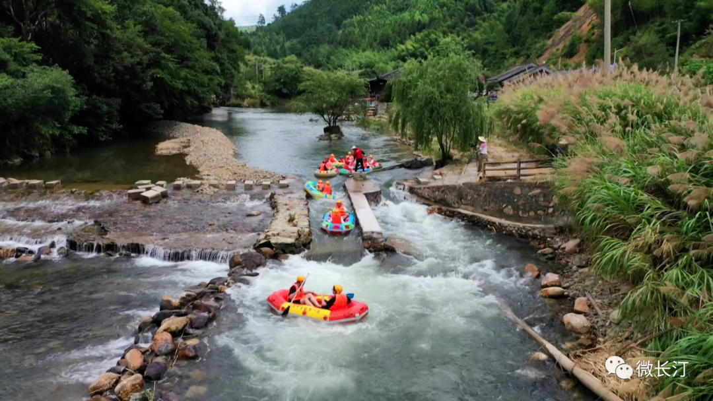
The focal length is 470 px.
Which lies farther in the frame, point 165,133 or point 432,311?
point 165,133

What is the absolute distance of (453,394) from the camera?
720cm

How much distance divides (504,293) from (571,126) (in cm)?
542

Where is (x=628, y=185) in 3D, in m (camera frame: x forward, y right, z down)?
(8.64, 5.00, -0.28)

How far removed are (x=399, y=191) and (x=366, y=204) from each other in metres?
2.40

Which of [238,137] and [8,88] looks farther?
[238,137]

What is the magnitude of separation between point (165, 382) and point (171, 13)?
38.6 metres

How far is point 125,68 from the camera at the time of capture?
3103cm

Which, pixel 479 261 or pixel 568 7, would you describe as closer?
pixel 479 261

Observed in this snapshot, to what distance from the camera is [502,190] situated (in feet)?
49.3

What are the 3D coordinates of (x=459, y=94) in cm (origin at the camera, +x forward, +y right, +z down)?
(1970, 432, -443)

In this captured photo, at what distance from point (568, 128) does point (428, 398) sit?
28.8 feet

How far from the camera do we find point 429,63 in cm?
2070

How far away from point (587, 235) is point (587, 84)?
22.9ft

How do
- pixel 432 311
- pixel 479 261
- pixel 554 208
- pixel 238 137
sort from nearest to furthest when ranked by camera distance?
pixel 432 311 < pixel 479 261 < pixel 554 208 < pixel 238 137

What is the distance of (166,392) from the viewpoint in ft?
23.4

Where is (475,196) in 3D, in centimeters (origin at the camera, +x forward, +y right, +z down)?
(1552, 393, -12)

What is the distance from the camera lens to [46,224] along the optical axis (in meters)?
14.1

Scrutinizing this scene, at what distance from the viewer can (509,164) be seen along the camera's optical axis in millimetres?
16891

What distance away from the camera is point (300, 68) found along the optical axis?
75.9 m

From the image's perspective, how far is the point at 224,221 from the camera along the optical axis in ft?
47.8

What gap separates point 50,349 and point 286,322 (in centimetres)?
412

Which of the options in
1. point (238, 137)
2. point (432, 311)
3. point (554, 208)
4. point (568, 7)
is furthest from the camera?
point (568, 7)
